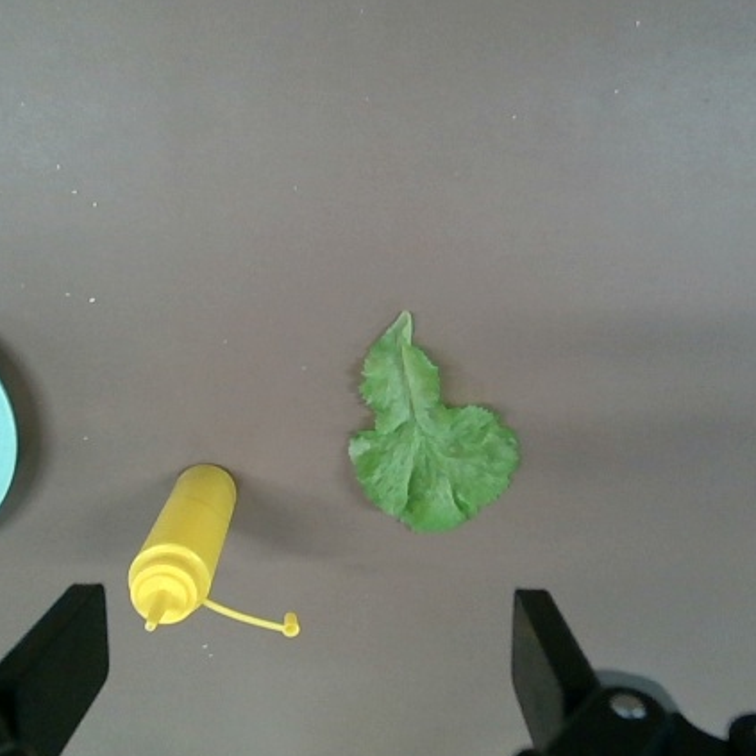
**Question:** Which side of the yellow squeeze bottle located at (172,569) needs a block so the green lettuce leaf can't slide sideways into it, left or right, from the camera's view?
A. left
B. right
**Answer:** B

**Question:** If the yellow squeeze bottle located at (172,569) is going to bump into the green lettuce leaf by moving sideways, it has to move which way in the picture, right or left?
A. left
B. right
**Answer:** B

